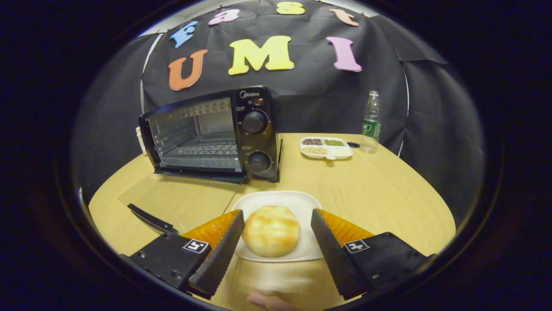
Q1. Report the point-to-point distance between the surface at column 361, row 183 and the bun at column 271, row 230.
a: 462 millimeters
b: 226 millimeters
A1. b

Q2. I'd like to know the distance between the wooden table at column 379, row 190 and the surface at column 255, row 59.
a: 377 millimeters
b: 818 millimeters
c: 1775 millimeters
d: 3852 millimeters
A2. b

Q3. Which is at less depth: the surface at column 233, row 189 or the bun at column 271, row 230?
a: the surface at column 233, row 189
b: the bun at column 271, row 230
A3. b

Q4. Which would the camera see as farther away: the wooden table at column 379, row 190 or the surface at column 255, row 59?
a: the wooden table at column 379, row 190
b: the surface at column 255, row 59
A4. b

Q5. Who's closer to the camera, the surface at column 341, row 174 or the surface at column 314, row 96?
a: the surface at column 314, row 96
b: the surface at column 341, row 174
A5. b

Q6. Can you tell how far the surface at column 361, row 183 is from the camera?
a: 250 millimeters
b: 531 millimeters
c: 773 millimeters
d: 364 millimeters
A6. a

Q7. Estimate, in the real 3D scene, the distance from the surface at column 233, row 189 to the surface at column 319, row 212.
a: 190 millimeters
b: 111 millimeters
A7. a

